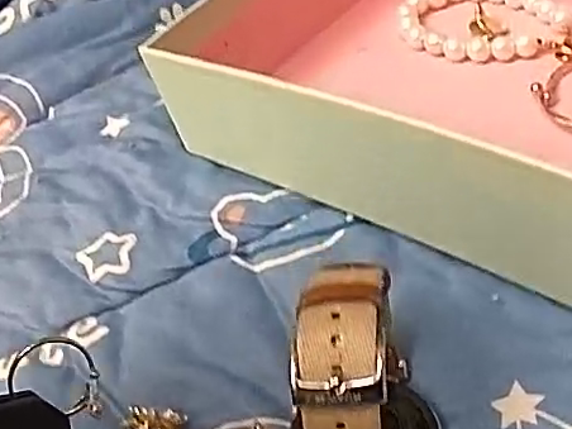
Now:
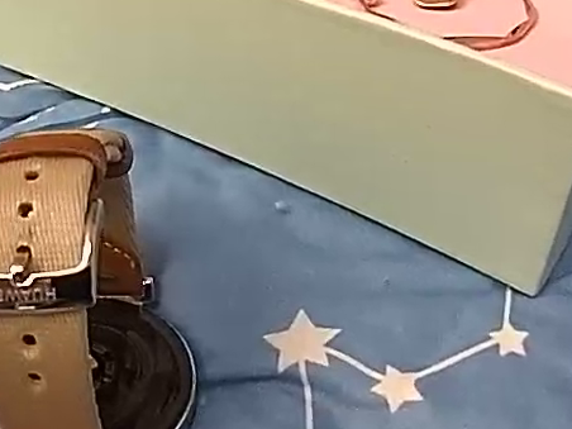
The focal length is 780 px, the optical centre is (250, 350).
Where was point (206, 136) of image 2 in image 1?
[432, 240]
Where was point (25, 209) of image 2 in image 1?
[335, 339]
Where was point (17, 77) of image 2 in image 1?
[269, 188]
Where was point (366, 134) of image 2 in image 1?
[556, 246]
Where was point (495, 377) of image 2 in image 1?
out of view
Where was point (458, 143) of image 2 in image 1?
out of view
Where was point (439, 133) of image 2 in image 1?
out of view
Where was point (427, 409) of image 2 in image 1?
out of view
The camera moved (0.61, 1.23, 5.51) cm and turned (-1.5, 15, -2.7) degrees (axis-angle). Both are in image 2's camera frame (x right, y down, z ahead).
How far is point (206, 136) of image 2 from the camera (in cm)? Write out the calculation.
Match in image 1: (432, 240)
Lens distortion: too large to triangulate
Estimated depth ≈ 17.5 cm
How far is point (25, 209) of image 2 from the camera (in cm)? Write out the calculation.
Match in image 1: (335, 339)
Lens distortion: too large to triangulate
Estimated depth ≈ 10.1 cm
